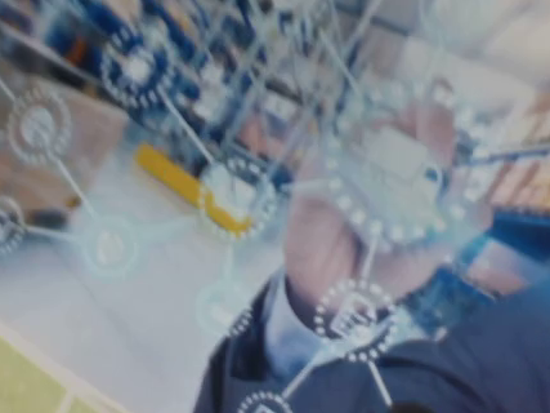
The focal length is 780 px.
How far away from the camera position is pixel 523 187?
0.171 metres

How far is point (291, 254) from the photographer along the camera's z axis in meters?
0.183

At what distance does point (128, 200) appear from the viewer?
19.4 centimetres

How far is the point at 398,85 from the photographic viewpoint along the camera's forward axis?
180 millimetres

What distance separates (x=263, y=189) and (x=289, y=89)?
2.4cm

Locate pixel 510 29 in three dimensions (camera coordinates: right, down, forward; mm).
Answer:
(51, -39, 175)

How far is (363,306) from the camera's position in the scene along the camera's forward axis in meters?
0.178

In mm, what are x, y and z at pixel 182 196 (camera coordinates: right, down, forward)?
(-23, -2, 191)

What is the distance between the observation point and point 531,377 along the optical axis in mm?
168

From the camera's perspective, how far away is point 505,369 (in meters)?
0.169

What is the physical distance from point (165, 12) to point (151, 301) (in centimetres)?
7.1

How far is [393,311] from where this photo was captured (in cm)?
17.6

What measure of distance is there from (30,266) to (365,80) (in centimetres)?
9.6

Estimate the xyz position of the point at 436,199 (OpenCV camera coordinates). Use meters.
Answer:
(0.036, -0.002, 0.176)

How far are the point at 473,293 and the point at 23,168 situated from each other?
11.6 cm

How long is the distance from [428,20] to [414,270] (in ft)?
0.185

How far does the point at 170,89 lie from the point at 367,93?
0.158ft

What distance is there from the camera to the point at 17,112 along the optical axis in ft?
0.668
